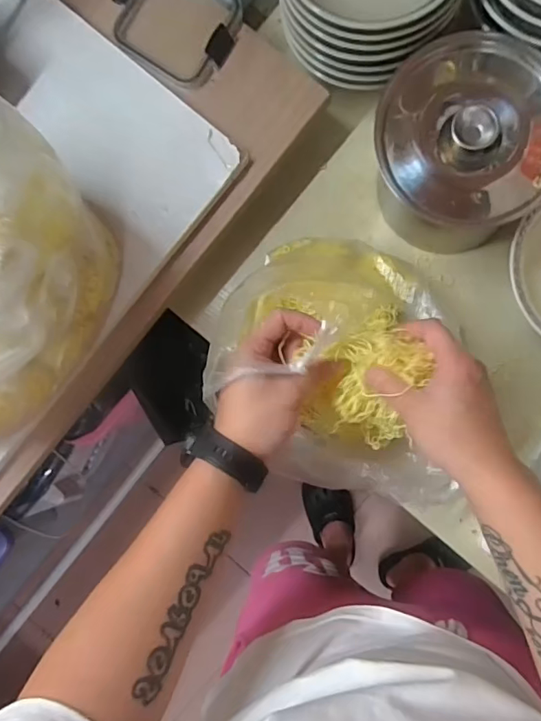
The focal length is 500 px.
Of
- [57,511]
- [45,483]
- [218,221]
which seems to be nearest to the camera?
[218,221]

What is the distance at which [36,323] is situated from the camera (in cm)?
42.7

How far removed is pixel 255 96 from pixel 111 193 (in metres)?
0.18

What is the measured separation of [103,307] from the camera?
518 millimetres

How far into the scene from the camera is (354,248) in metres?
0.53

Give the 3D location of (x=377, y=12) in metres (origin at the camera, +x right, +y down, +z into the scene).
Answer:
(0.111, -0.355, 0.553)

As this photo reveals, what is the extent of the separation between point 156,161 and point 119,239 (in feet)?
0.28

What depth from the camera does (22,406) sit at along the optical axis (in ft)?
1.53

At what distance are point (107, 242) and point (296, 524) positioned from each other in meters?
0.94

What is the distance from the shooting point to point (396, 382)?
40.5 centimetres

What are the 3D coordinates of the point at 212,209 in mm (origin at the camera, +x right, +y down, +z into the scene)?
(-58, -152, 538)

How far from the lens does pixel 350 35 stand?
0.55 m

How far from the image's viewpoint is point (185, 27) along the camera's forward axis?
0.57m

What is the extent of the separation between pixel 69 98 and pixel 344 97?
0.29 m

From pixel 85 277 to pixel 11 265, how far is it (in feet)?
0.30

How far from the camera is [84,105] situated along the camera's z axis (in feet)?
1.83

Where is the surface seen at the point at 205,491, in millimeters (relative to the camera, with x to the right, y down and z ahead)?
(-47, 98, 368)

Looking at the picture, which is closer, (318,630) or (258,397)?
(258,397)

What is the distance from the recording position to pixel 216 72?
560mm

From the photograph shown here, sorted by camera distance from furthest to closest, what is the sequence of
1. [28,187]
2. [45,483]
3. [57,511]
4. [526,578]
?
[57,511] → [45,483] → [28,187] → [526,578]

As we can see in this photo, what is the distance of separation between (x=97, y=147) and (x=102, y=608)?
17.47 inches

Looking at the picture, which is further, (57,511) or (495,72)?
(57,511)

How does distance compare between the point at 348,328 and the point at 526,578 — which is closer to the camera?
the point at 526,578
